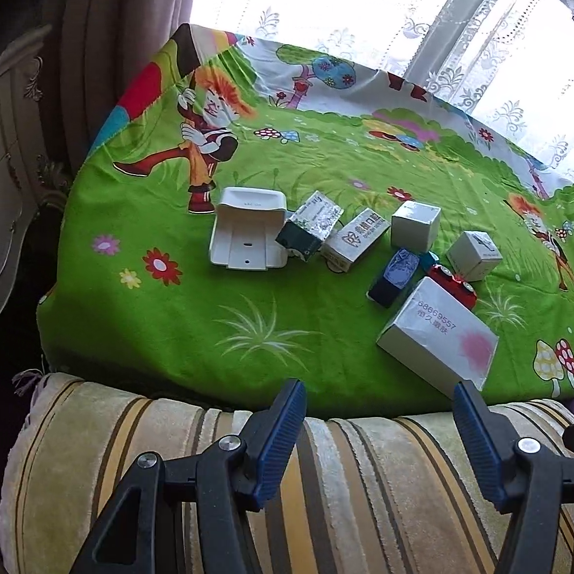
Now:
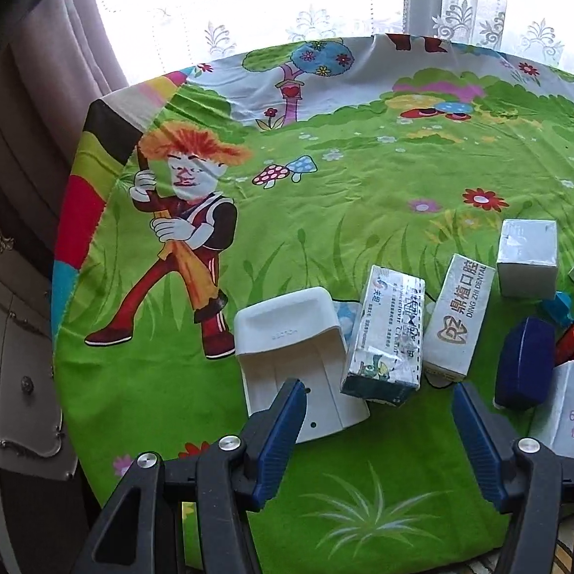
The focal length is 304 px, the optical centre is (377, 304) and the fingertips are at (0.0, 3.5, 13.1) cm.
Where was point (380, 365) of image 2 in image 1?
[306, 224]
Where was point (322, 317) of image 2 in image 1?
[277, 204]
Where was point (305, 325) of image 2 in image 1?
[266, 204]
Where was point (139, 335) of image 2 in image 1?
[153, 177]
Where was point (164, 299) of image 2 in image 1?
[174, 168]
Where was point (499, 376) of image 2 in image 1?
[375, 279]
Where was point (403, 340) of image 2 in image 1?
[322, 222]
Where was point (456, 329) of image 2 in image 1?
[354, 239]
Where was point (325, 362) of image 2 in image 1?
[267, 232]
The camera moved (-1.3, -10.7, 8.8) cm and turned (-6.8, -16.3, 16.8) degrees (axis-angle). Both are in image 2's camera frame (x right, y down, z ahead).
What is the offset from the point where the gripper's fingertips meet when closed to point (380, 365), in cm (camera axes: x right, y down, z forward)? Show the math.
Same point in image 1: (306, 224)
Lens distortion: small
With the camera's turn undone = (306, 224) rotated by (6.8, 16.3, -16.8) degrees = (366, 200)
Parallax in y = 200 - 365 = -165 px
Pixels from centre = 200 - 304 = -104 px
Depth = (focal length * move down - pixels from centre * move ahead) / parallax = (304 * (-10.7) - (-104) * 8.8) / (-165) = (-3252.8 - (-915.2)) / (-165) = -2337.6 / (-165) = 14.2 cm
Right of the camera = (x - centre x) * depth / focal length = (380 - 377) * 14.2 / 304 = 0.1 cm
Down from the camera = (y - centre y) * depth / focal length = (365 - 304) * 14.2 / 304 = 2.8 cm
From the fingertips = (right, down, depth) - fingertips = (0.1, 2.8, 14.2) - (0.0, 3.5, 13.1) = (0.1, -0.7, 1.1) cm
Is that point where the fingertips would close? maybe
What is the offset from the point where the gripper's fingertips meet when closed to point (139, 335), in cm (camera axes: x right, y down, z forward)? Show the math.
Same point in image 1: (153, 177)
Lens distortion: too large to triangulate
Depth ~ 15.6 cm
Right of the camera ~ -15.8 cm
Down from the camera ~ 2.0 cm
From the fingertips = (right, down, depth) - fingertips = (-15.8, 2.0, 15.6) - (0.0, 3.5, 13.1) = (-15.8, -1.5, 2.5) cm
Is that point where the fingertips would close? no
